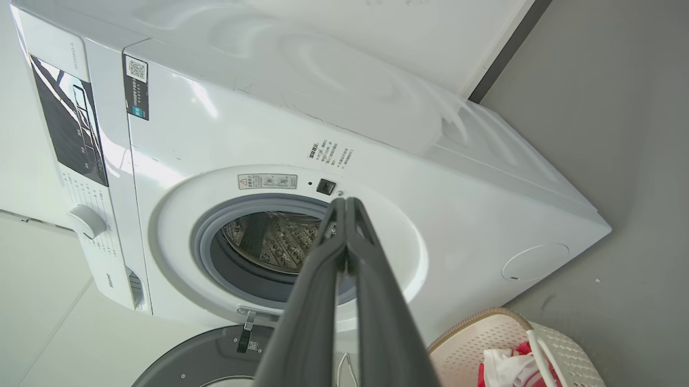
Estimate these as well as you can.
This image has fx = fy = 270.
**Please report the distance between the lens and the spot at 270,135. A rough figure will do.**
about 298 mm

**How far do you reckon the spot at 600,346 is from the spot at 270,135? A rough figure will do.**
about 589 mm

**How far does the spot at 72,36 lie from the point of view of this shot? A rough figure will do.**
about 240 mm

